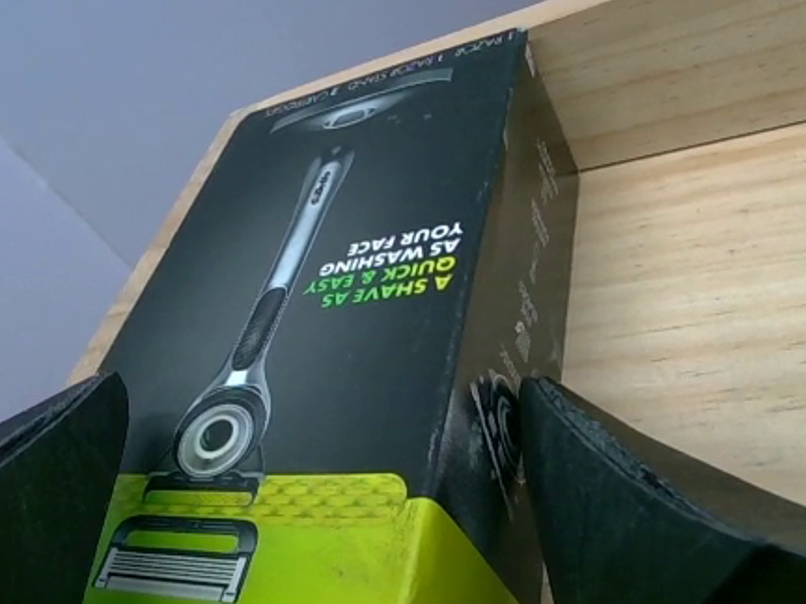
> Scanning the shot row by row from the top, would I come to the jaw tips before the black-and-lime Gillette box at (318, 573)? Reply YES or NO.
YES
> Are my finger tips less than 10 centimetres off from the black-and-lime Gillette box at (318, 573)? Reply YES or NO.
YES
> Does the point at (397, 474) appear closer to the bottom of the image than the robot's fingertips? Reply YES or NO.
YES
